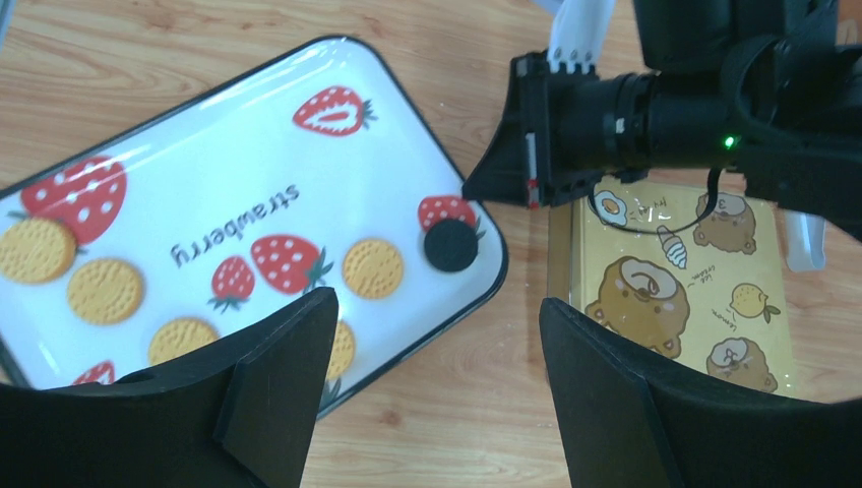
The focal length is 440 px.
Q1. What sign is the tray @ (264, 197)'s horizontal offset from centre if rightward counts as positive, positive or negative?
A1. negative

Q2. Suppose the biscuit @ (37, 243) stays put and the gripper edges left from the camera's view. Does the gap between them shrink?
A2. yes

